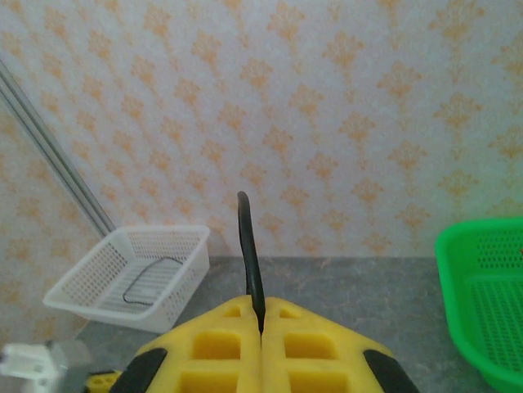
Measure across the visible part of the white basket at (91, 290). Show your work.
Real span: about 34.6 cm
Opposite edges: (60, 279), (202, 279)
Apparent span = 202 - 60 = 142 px
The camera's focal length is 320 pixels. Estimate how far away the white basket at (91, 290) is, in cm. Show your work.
Depth = focal length * real span / apparent span = 320 * 34.6 / 142 = 78.0 cm
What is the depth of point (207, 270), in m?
0.78
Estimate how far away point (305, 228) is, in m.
0.68
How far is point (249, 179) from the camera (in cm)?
65.6
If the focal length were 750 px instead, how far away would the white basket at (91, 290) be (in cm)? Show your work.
Depth = focal length * real span / apparent span = 750 * 34.6 / 142 = 182.7 cm
